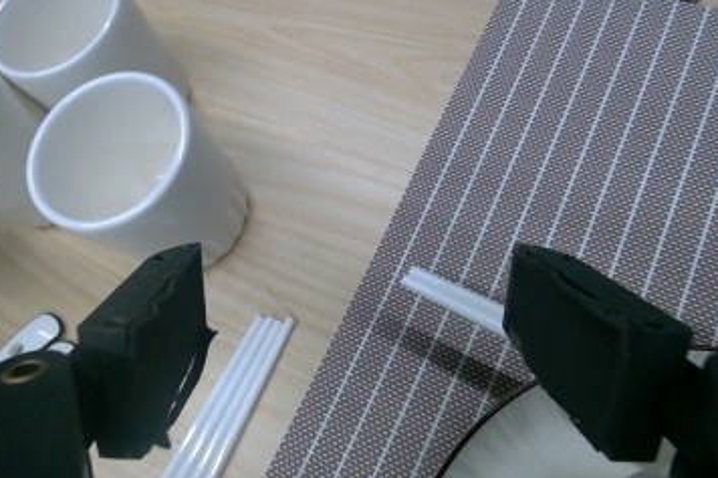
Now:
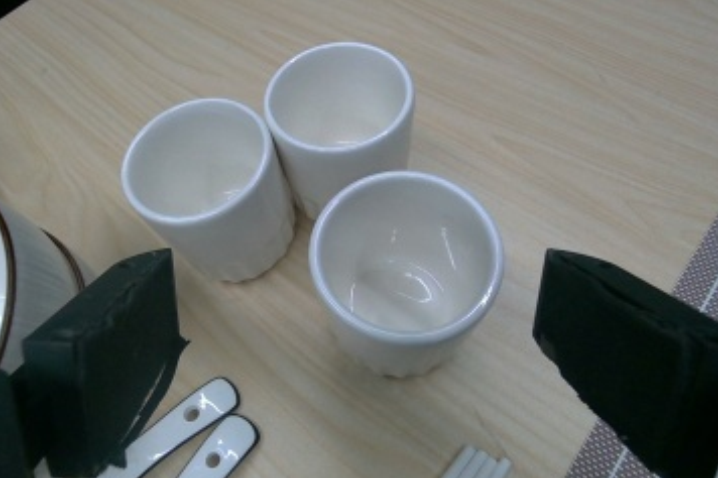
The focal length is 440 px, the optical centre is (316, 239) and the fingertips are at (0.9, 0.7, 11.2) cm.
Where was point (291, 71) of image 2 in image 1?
[9, 8]
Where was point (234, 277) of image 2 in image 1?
[45, 221]
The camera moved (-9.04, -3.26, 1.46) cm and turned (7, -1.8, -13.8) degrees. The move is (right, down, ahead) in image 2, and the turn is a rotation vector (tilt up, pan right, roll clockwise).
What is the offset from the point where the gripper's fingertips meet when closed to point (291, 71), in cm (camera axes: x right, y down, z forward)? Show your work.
Match in image 1: (9, 8)
Lens distortion: small
With the camera's turn undone = (9, 8) rotated by (-7, 1.8, 13.8) degrees = (99, 18)
Parallax in x = 99 − 291 = -192 px
Pixels from centre = 99 − 316 = -217 px
Depth = (focal length × move right − pixels from centre × move ahead) / parallax = (440 × (-9.04) − (-217) × 1.46) / (-192) = (-3977.6 − (-316.82)) / (-192) = -3660.78 / (-192) = 19.1 cm
Right of the camera = (x − centre x) × depth / focal length = (291 − 316) × 19.1 / 440 = -1.1 cm
Down from the camera = (y − centre y) × depth / focal length = (71 − 239) × 19.1 / 440 = -7.3 cm
From the fingertips = (right, down, depth) − fingertips = (-1.1, -7.3, 19.1) − (0.9, 0.7, 11.2) = (-2.0, -8.0, 7.9) cm
If I closed now, would that point be between the fingertips? no
